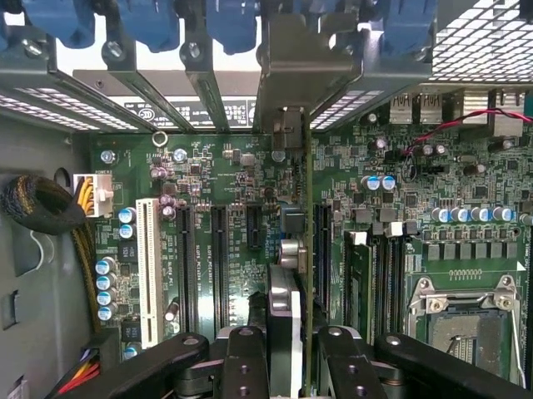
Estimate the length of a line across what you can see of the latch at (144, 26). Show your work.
Actual span ≈ 1.2 cm
Edges: (124, 26), (179, 26)
Apparent span = 179 − 124 = 55 px
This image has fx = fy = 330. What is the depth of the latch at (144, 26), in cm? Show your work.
Depth = focal length × actual span ÷ apparent span = 330 × 1.2 ÷ 55 = 7.2 cm
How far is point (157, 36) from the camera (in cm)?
7.7
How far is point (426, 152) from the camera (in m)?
0.190
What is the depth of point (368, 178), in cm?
19.6
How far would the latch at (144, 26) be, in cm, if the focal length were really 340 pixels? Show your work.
Depth = focal length × actual span ÷ apparent span = 340 × 1.2 ÷ 55 = 7.4 cm
